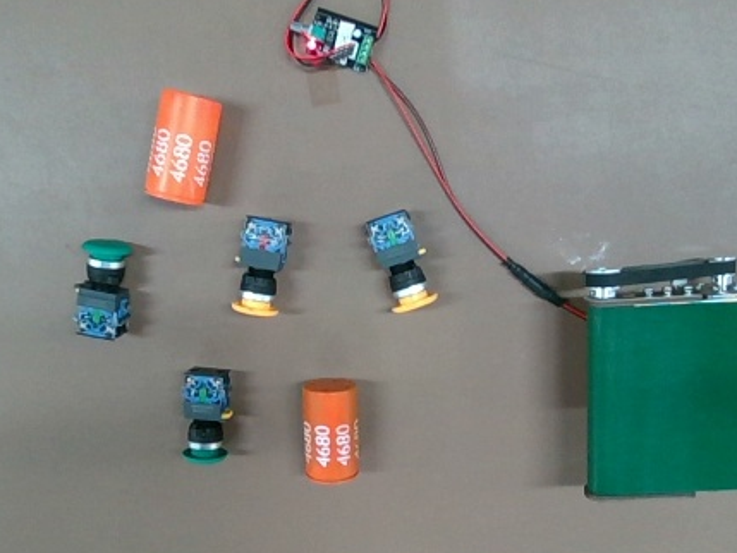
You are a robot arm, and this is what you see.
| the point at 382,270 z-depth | 0.56 metres |
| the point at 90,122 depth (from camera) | 0.55 metres |
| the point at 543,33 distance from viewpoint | 0.53 metres |
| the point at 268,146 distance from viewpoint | 0.55 metres |
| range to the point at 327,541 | 0.59 metres |
